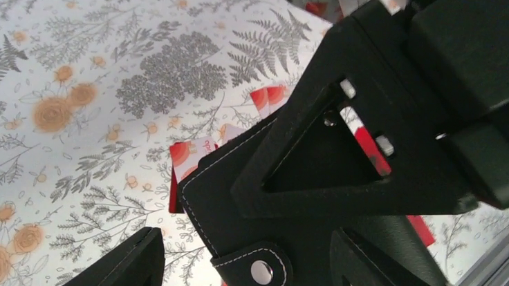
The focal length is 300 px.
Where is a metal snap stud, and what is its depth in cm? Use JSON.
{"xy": [261, 271], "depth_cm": 12.5}
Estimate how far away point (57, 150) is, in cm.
34.7
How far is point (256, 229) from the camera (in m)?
0.129
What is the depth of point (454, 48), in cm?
6.4
